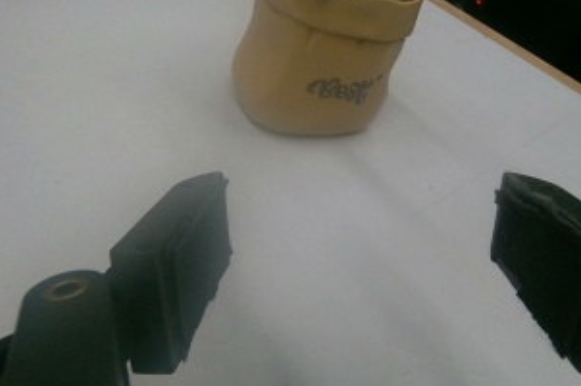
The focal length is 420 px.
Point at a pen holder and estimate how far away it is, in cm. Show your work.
Pixel: (318, 48)
Opposite edges: (251, 24), (394, 64)
Size in pixels = √((394 - 251)² + (64 - 24)²) = 148 px
Real size ≈ 7.2 cm
Depth = focal length · real size / size in pixels = 420 · 7.2 / 148 = 20.4 cm
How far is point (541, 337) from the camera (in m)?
0.17
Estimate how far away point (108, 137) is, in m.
0.18
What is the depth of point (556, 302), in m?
0.08
